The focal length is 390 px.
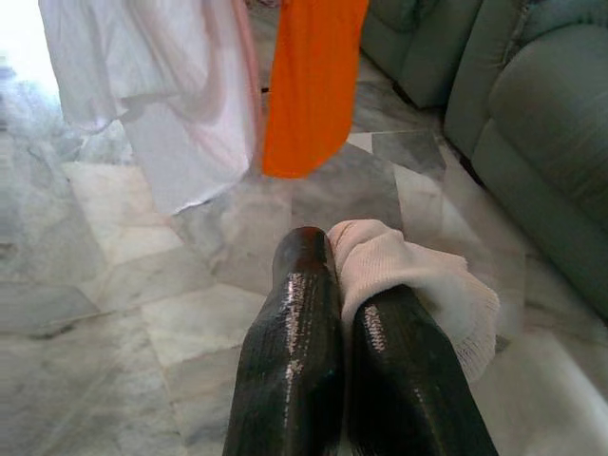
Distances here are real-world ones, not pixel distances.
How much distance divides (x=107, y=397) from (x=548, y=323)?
3.239 ft

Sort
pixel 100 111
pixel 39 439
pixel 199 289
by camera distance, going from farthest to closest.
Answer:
pixel 199 289, pixel 39 439, pixel 100 111

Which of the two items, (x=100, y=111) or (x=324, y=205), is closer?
(x=100, y=111)

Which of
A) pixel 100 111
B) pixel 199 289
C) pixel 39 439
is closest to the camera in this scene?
pixel 100 111

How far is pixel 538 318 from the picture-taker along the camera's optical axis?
0.930 meters

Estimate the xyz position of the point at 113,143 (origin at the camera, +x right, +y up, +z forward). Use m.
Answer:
(-0.578, 0.244, 1.141)

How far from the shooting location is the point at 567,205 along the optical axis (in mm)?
862

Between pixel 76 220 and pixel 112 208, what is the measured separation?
8.8 cm

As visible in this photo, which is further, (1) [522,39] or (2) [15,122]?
(2) [15,122]

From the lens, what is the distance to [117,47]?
0.533 meters

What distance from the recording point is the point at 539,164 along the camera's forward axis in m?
0.892

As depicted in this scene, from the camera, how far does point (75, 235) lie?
939mm

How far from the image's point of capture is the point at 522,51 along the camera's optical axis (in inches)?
34.98

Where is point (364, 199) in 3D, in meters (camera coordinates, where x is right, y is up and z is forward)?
(0.159, 0.077, 1.091)

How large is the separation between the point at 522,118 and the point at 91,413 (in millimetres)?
1104

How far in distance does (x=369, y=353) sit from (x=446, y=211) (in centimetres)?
111.4

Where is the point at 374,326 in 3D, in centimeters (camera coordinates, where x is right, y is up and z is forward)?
(1.1, -1.6, 6.1)

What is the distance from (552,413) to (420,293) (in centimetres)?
98.4

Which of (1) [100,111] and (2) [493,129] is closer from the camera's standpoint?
(1) [100,111]

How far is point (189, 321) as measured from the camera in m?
0.836

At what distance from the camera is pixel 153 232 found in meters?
0.961

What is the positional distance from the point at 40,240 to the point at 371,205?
0.842 metres

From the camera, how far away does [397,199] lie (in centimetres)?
110.7
